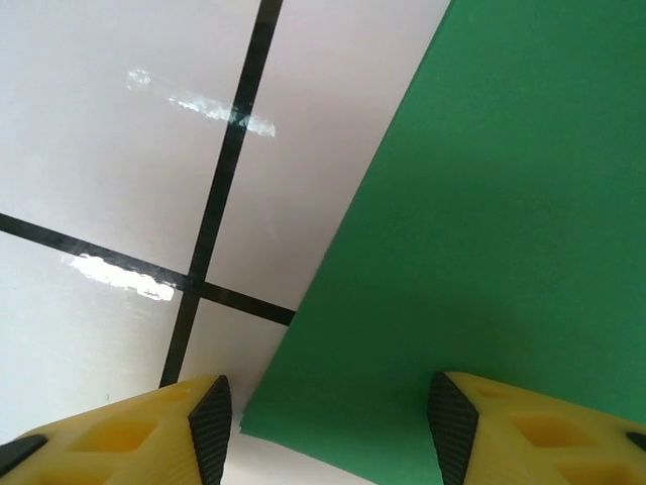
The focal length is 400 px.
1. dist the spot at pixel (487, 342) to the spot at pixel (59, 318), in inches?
3.8
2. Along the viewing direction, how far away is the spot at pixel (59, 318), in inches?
3.6
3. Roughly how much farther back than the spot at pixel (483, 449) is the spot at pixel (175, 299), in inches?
0.9
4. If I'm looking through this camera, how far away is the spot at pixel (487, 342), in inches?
3.5
